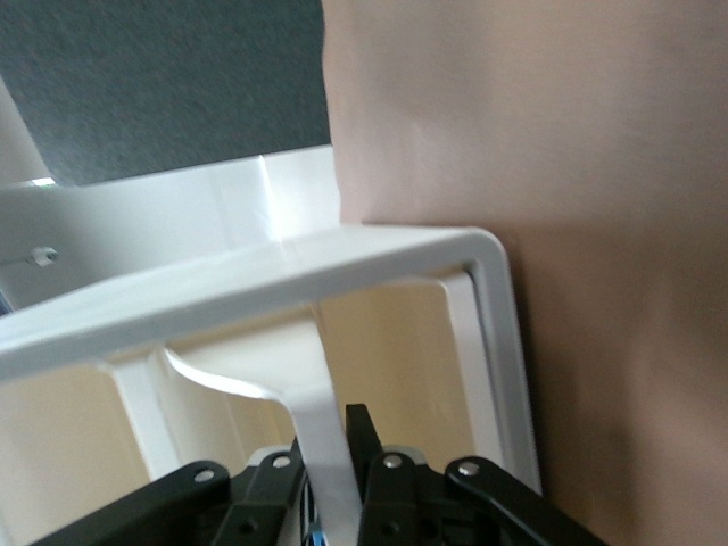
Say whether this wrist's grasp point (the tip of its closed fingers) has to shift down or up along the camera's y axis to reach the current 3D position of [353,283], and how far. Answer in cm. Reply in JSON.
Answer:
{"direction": "up", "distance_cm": 6.0}

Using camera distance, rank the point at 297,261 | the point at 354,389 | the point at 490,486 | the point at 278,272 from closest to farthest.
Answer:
the point at 490,486 < the point at 278,272 < the point at 297,261 < the point at 354,389

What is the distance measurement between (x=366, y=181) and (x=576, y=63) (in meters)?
0.32

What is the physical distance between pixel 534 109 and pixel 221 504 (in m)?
0.16

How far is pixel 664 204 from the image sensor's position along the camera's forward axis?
0.374 feet

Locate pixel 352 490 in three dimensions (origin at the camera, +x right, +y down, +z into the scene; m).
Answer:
(-0.004, 0.058, 0.120)

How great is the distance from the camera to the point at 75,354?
15.3 cm

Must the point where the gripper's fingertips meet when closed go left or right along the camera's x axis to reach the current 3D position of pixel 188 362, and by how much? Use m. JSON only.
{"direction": "left", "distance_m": 0.052}

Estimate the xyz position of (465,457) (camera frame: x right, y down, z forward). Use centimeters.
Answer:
(2.6, 4.8, 11.7)

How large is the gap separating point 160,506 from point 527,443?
156 millimetres

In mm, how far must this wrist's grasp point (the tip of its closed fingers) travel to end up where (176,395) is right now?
70

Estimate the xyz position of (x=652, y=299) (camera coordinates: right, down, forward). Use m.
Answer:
(0.081, 0.006, 0.124)

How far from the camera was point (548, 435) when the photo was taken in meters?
0.20

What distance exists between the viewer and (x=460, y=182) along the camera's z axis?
0.765 feet

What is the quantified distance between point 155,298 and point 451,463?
0.482 ft

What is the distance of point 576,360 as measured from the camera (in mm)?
166

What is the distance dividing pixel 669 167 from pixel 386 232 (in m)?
0.17

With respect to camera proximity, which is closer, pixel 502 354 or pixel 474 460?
pixel 474 460

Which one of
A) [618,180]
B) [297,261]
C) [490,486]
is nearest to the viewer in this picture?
[490,486]

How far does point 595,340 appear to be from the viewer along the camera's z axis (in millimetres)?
153

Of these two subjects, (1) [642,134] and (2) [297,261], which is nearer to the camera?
(1) [642,134]

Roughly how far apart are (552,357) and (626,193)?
0.08 m

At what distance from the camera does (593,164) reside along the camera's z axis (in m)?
0.14

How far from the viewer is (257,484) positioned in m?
0.11

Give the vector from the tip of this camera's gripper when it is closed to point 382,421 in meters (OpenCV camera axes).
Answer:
(0.020, 0.026, 0.107)

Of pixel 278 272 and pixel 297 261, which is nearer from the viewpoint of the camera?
pixel 278 272

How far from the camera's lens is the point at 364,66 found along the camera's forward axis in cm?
36.4
